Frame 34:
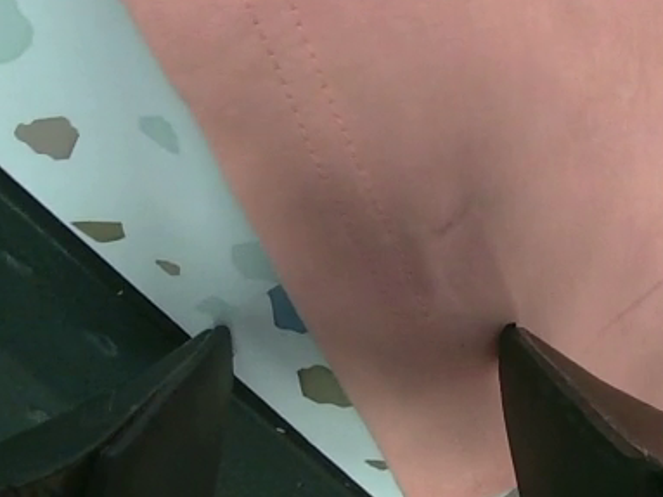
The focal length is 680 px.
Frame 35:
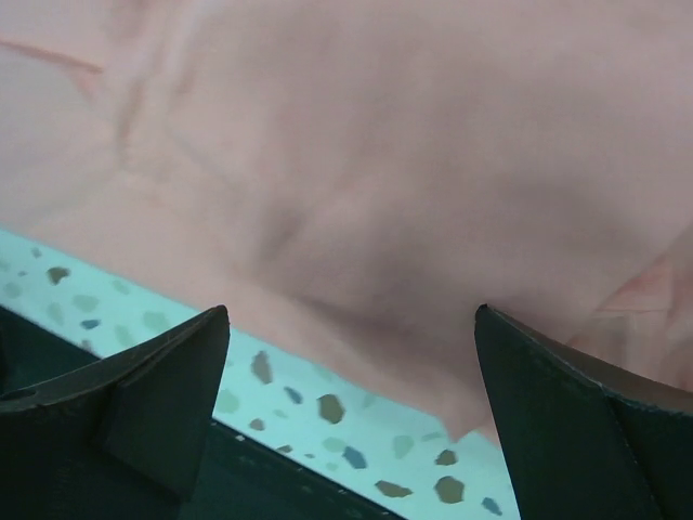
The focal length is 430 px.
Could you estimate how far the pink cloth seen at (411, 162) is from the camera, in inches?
5.9

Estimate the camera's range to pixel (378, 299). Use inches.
6.9

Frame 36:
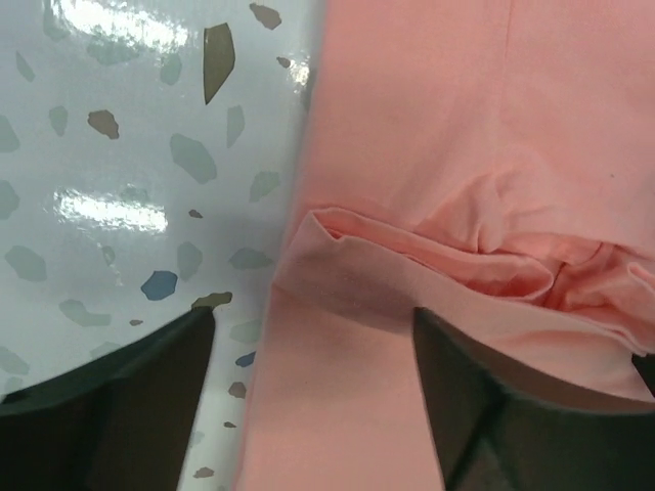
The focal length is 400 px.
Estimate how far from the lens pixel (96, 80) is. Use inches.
5.3

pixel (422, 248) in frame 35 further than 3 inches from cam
yes

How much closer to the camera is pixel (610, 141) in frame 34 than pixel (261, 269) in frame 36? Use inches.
1.9

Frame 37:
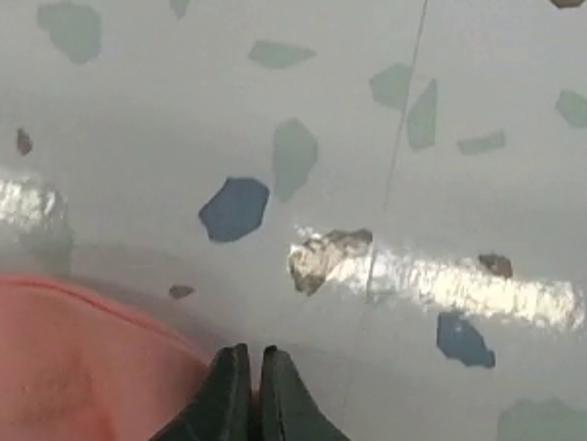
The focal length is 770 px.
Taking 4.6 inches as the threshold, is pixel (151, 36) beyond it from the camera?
yes

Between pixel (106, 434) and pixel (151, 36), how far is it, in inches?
3.3

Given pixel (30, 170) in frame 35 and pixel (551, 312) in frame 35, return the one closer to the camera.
pixel (551, 312) in frame 35

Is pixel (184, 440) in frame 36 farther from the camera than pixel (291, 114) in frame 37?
no

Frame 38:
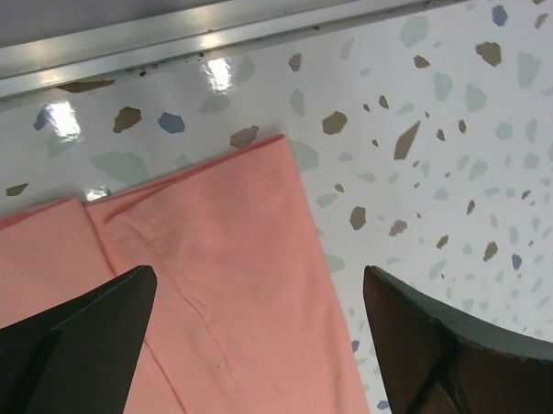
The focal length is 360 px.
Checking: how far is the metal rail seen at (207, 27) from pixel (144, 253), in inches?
5.9

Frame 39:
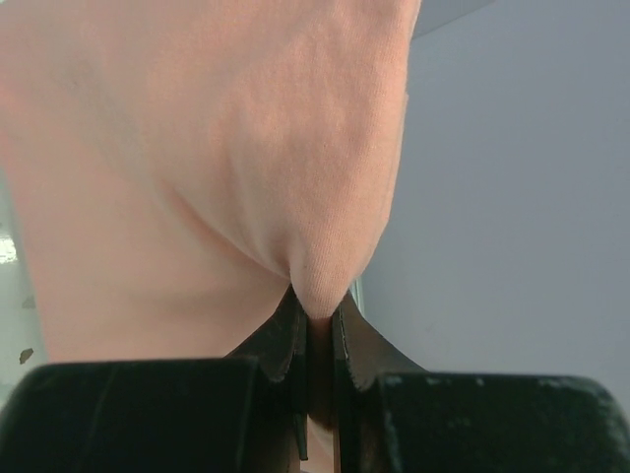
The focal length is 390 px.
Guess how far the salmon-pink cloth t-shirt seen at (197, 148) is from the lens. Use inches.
6.5

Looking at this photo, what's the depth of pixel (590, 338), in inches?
13.8

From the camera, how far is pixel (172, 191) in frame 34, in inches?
5.2

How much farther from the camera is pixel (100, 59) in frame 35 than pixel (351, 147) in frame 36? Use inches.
1.0

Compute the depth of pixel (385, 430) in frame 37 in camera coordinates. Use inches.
6.4

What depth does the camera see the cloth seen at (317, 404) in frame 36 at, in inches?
6.9

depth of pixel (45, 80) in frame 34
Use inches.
4.8

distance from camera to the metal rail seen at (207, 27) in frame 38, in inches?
8.8

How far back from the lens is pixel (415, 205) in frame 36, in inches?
6.2

